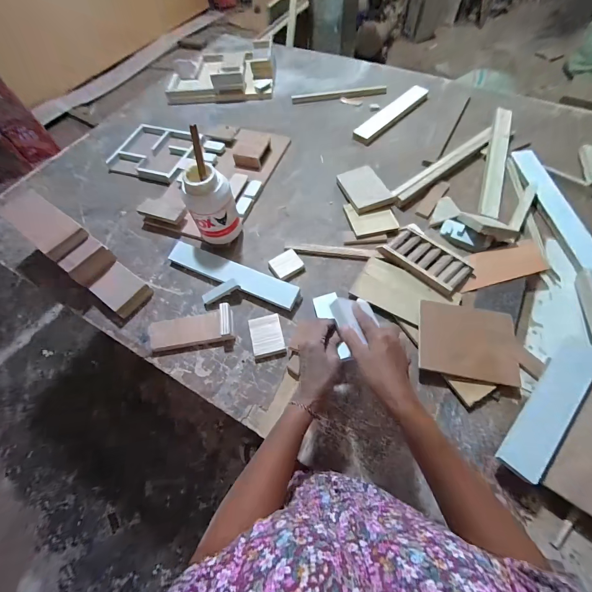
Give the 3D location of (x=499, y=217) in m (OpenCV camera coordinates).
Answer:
(0.489, -0.188, 0.678)

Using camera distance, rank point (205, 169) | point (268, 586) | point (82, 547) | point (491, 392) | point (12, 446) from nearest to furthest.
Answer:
point (268, 586) → point (491, 392) → point (205, 169) → point (82, 547) → point (12, 446)

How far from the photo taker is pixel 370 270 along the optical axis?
59.9 cm

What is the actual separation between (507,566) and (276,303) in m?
0.450

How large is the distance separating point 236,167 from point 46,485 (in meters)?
1.703

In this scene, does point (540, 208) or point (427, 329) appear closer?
point (427, 329)

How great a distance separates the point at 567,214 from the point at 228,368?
0.834 meters

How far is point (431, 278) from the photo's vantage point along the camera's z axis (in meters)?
0.563

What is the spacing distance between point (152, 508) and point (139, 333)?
108.4cm

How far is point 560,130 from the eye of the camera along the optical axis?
2.982 feet

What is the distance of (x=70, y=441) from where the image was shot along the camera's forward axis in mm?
1407

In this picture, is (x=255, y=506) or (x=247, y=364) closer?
(x=255, y=506)

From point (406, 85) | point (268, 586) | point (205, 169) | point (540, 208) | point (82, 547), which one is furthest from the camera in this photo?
point (82, 547)

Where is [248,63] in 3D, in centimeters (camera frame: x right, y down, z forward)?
(-17.1, -83.2, 101.2)

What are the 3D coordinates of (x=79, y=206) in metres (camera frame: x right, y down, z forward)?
(-0.596, -0.246, 0.780)

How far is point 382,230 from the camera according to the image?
2.201 ft

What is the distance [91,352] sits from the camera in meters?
1.624

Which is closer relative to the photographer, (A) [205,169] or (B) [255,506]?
(B) [255,506]

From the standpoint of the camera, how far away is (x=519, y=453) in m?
0.413

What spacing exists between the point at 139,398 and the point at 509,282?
5.253 feet

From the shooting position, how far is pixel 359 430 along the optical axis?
1.575 ft

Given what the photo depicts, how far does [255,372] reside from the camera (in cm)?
53.2

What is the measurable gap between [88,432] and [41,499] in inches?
12.86
